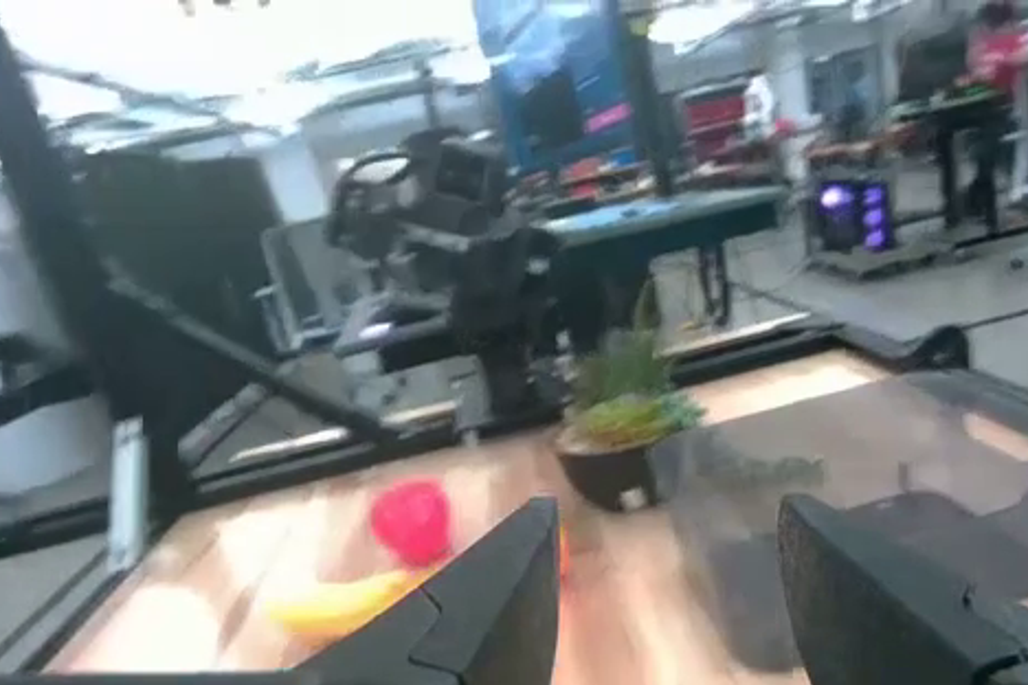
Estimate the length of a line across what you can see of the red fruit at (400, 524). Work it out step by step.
Physical size ≈ 5.7 cm
Edge pixels: (370, 524), (449, 524)
Size in pixels = 449 − 370 = 79 px
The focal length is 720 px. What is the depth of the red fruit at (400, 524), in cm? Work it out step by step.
Distance = focal length × physical size / size in pixels = 720 × 5.7 / 79 = 51.9 cm
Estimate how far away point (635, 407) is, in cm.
52.5
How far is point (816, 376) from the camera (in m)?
0.74
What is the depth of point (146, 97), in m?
3.96
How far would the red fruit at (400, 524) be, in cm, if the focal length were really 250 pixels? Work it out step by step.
Distance = focal length × physical size / size in pixels = 250 × 5.7 / 79 = 18.0 cm
